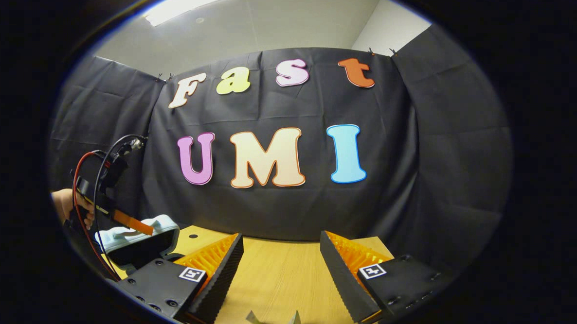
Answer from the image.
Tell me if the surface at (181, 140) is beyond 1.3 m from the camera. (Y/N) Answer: N
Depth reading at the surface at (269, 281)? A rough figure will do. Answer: approx. 0.38 m
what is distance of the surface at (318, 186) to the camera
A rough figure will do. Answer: approx. 0.67 m
